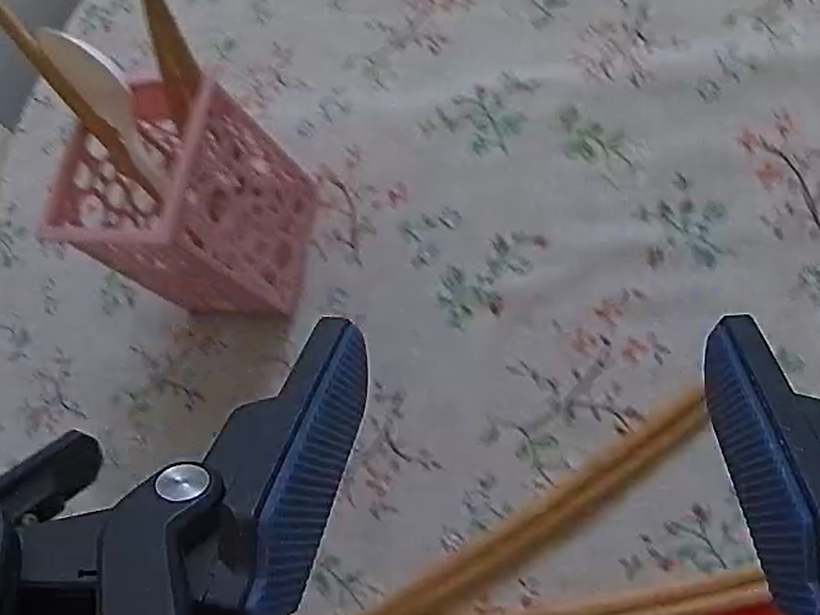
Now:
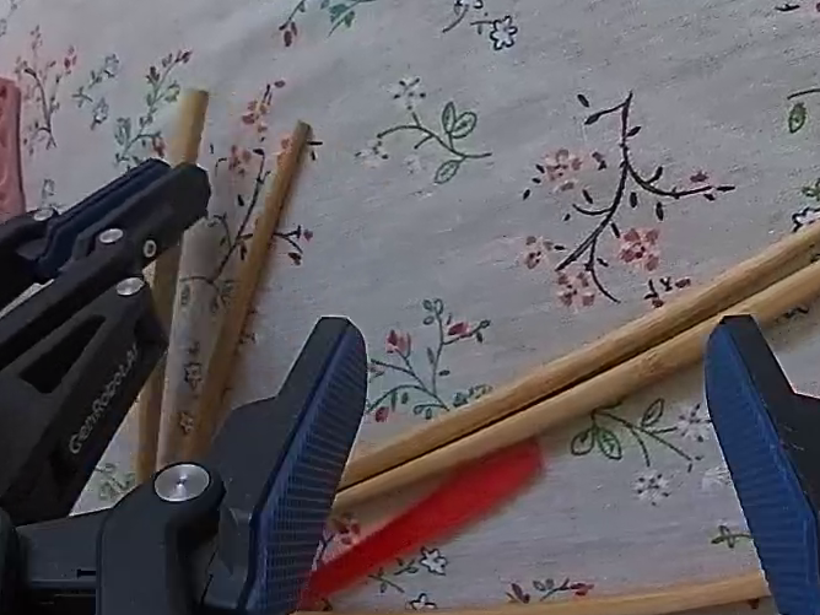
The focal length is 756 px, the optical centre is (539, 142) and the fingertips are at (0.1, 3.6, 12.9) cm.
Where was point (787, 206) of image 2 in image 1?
out of view
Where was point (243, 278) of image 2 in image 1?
[564, 437]
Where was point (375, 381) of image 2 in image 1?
[666, 534]
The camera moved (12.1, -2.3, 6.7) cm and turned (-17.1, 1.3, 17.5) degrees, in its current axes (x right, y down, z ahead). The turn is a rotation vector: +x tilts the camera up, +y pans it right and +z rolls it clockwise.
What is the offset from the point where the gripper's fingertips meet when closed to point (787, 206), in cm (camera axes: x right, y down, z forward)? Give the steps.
In image 1: out of view, so can't triangulate
Depth by eye: about 18.1 cm
Right of the camera: about 6.2 cm
Down from the camera: about 1.6 cm
From the fingertips = (right, down, depth) - fingertips = (6.2, 1.6, 18.1) - (0.1, 3.6, 12.9) = (6.1, -2.0, 5.2) cm
Between the fingers? no
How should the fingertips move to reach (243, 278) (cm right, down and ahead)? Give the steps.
In image 1: (564, 437)
Lens distortion: too large to triangulate
Depth by eye: about 22.7 cm
Right of the camera: about -9.5 cm
Down from the camera: about 4.4 cm
From the fingertips = (right, down, depth) - fingertips = (-9.5, 4.4, 22.7) - (0.1, 3.6, 12.9) = (-9.6, 0.8, 9.8) cm
Between the fingers? no
